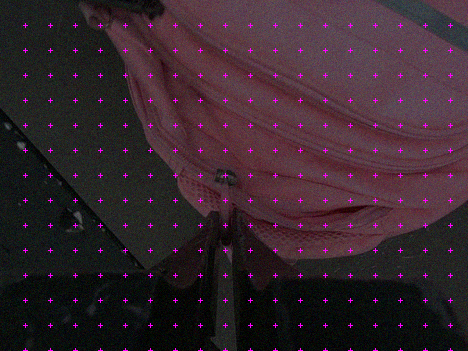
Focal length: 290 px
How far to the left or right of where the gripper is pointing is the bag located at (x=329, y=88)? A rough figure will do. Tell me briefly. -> Approximately 2 in right.
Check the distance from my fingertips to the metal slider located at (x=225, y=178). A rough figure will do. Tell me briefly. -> 1 in.
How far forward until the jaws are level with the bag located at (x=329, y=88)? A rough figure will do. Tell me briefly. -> The bag located at (x=329, y=88): 2 in.
